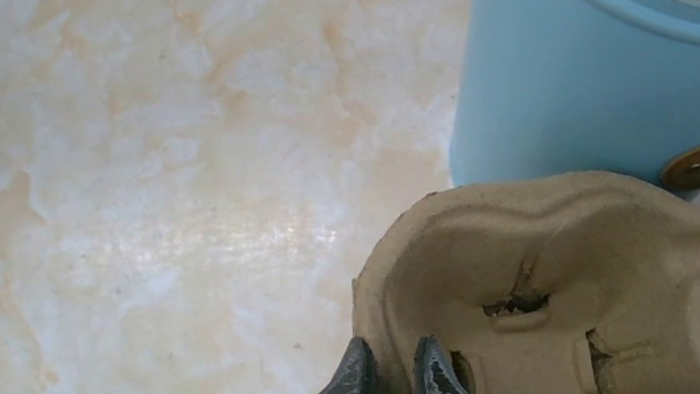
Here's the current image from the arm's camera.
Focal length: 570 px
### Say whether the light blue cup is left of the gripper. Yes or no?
No

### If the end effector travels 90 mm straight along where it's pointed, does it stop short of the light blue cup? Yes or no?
No

